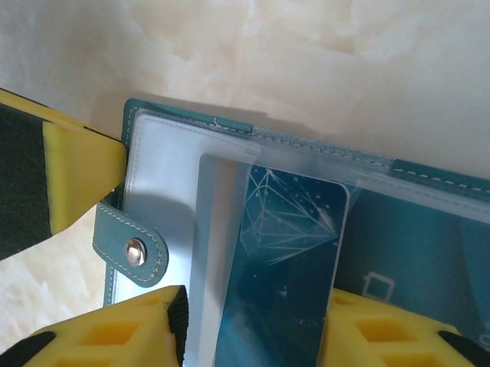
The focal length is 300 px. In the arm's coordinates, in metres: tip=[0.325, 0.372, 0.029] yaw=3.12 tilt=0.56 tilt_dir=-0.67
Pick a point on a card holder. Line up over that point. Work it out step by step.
Card holder: pixel (416, 252)
Where the gripper would land: (247, 300)
Error right in the picture ≈ 0.046 m
Error up in the picture ≈ 0.018 m
Picture right, in the arm's axes = (cos(yaw), sin(yaw)) = (cos(3.12), sin(3.12)) = (-1.000, 0.022)
Picture up, in the arm's axes = (-sin(yaw), cos(yaw)) = (-0.022, -1.000)
Move = error right × picture right + error up × picture up = 0.046 × (-1.000, 0.022) + 0.018 × (-0.022, -1.000) = (-0.046, -0.017) m
Goal = tip + move = (0.325, 0.372) + (-0.046, -0.017) = (0.279, 0.355) m
Distance to move = √((-0.046)² + (-0.017)²) = 0.049 m
Lined up before the move (within 0.02 m)? 0.049 ≥ 0.02, so no
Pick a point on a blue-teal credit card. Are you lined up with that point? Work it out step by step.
Blue-teal credit card: pixel (286, 252)
Where the gripper would land: (247, 300)
Error right in the picture ≈ 0.016 m
Error up in the picture ≈ 0.019 m
Picture right, in the arm's axes = (cos(yaw), sin(yaw)) = (cos(3.12), sin(3.12)) = (-1.000, 0.022)
Picture up, in the arm's axes = (-sin(yaw), cos(yaw)) = (-0.022, -1.000)
Move = error right × picture right + error up × picture up = 0.016 × (-1.000, 0.022) + 0.019 × (-0.022, -1.000) = (-0.016, -0.019) m
Goal = tip + move = (0.325, 0.372) + (-0.016, -0.019) = (0.309, 0.353) m
Distance to move = √((-0.016)² + (-0.019)²) = 0.025 m
Lined up (within 0.02 m)? 0.025 ≥ 0.02, so no
